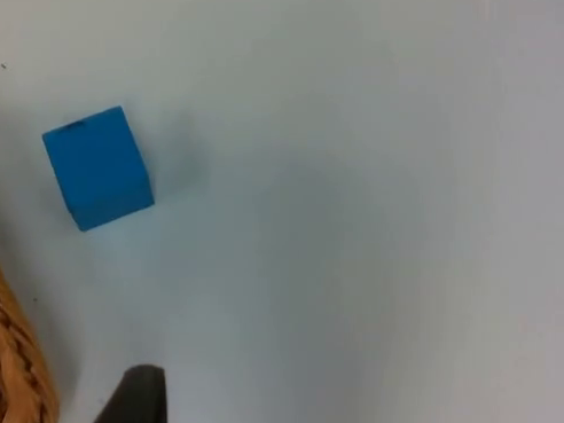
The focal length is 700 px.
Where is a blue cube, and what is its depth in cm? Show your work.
Location: (98, 167)
Endpoints: (81, 119), (118, 218)
Apparent size = √((118 - 81)² + (218 - 119)²) = 106 px
Physical size ≈ 6.5 cm
Depth = focal length × physical size / apparent size = 700 × 6.5 / 106 = 42.9 cm
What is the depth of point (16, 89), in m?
0.474
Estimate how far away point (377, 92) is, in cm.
46.7
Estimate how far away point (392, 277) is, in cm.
42.6
